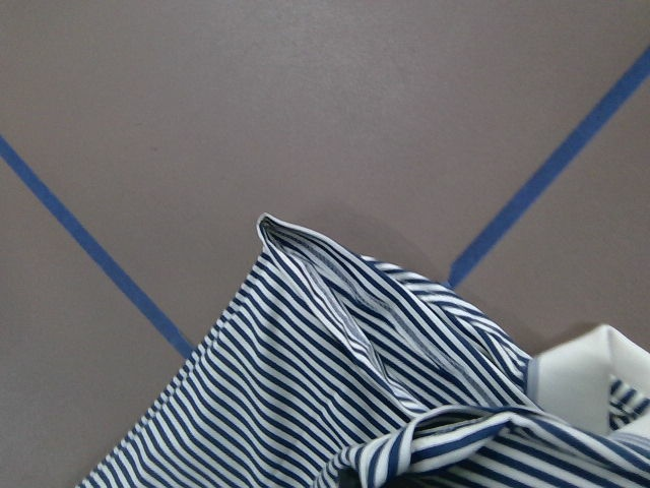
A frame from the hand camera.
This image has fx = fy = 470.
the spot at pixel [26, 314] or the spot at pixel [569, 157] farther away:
The spot at pixel [26, 314]
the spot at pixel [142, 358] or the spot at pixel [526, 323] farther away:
The spot at pixel [142, 358]
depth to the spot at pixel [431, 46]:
231 millimeters
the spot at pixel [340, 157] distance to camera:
235 millimeters
